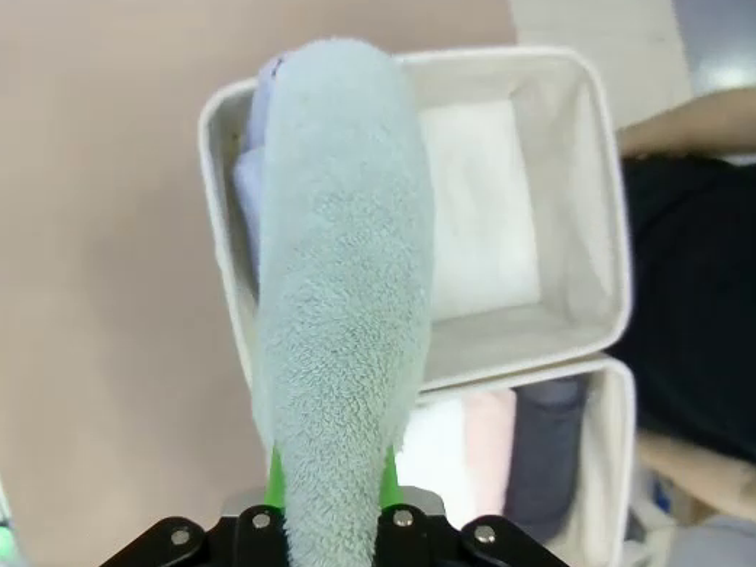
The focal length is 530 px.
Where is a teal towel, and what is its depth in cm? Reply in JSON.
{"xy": [346, 205], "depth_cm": 14.9}
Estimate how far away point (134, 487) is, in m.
0.497
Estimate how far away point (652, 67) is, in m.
1.266
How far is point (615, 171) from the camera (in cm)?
32.9
